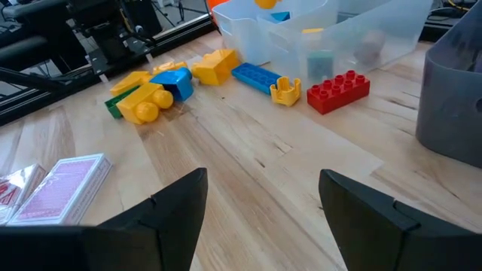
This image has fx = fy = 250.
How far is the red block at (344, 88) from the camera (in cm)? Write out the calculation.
Physical span ~ 6.9 cm
Edge pixels: (308, 104), (366, 79)
Span in the image = sqrt((366 - 308)**2 + (104 - 79)**2) = 63 px
Distance from the camera = focal length * physical span / span in the image = 250 * 6.9 / 63 = 27.4 cm
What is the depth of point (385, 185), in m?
0.199
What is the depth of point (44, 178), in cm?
31.1
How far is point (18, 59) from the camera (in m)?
0.750
